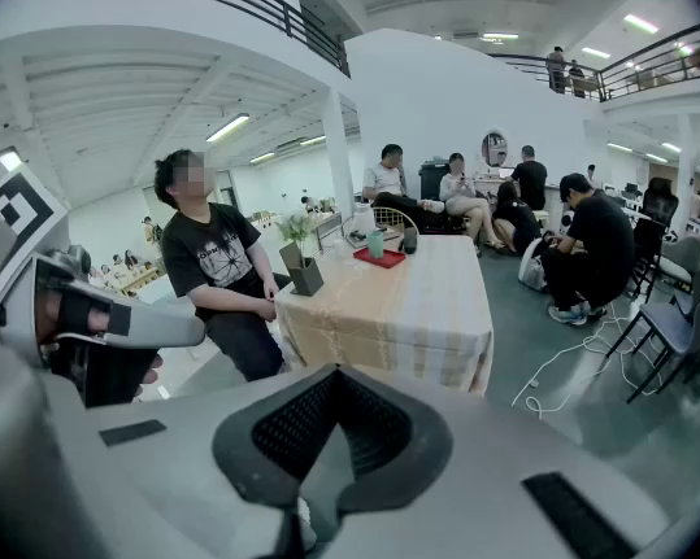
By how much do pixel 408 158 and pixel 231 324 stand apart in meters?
3.44

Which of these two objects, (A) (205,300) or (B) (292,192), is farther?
(B) (292,192)

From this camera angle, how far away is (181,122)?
179.2 centimetres

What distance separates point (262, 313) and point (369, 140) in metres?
3.44

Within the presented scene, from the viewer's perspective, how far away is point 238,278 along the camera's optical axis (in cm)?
83.2

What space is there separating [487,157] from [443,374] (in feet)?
12.08

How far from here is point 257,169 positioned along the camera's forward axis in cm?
488.5

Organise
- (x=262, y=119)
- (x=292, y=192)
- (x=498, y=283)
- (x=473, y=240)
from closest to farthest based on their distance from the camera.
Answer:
(x=498, y=283), (x=473, y=240), (x=262, y=119), (x=292, y=192)

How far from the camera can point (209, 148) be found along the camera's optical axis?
3255 millimetres

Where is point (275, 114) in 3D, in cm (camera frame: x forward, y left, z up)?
(277.6, 136.4, 304.9)

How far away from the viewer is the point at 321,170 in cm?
455.8

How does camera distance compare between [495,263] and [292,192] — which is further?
[292,192]

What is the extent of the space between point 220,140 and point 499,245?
5.40 m

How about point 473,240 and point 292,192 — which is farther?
point 292,192

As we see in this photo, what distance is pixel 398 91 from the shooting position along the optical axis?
237.6 centimetres

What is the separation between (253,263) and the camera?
37.11 inches

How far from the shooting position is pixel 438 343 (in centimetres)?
40.7

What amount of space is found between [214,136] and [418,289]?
3.92 meters

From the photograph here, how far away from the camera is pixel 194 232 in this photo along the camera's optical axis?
677 mm

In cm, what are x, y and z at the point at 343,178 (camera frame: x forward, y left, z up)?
(267.2, 8.9, 149.9)

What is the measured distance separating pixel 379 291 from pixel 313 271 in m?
0.22

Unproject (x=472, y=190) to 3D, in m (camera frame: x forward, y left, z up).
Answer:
(2.135, -1.577, 1.120)

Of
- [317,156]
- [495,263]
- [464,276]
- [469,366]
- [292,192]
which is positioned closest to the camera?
[469,366]
